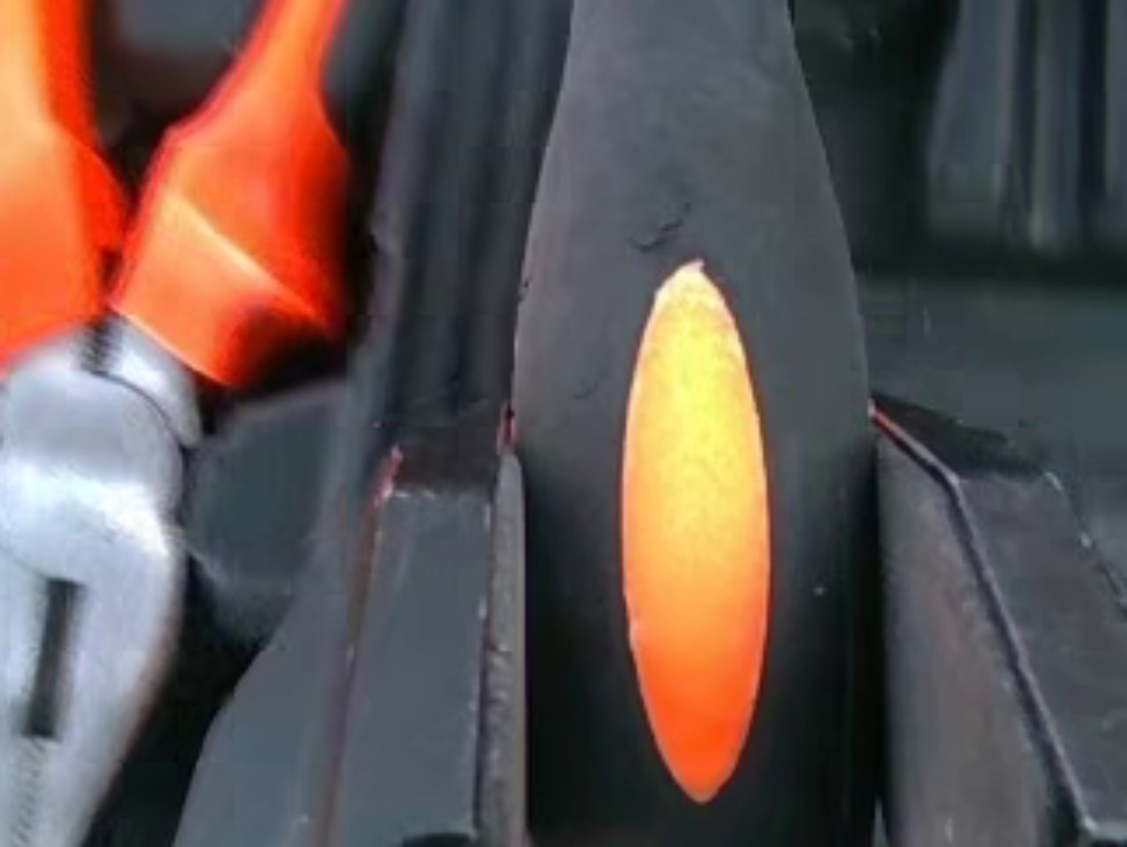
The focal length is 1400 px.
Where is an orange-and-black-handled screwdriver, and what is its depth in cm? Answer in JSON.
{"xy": [694, 411], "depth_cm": 8.0}
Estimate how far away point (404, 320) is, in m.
0.114
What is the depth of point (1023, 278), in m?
0.122
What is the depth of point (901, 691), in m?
0.077
